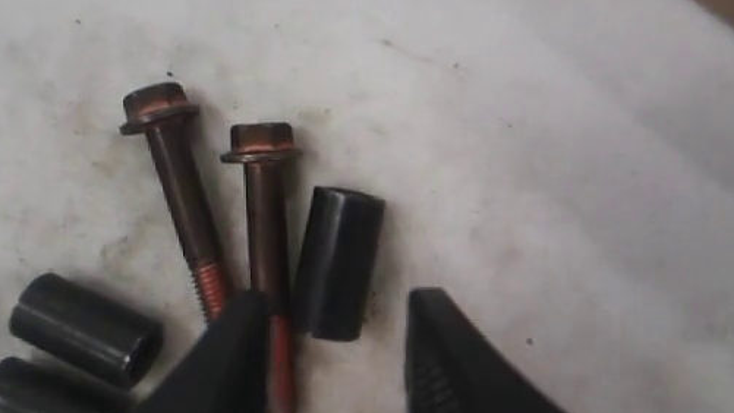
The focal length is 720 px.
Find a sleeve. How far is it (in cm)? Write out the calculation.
Pixel: (339, 259)
Edge pixels: (320, 339), (351, 191)
Apparent size = √((351 - 320)² + (339 - 191)²) = 151 px
Real size ≈ 3.5 cm
Depth = focal length × real size / apparent size = 720 × 3.5 / 151 = 16.7 cm
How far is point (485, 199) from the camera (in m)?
0.176
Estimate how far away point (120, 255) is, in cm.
19.4
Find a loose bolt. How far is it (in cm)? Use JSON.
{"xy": [262, 226], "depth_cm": 17.7}
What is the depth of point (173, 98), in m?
0.183
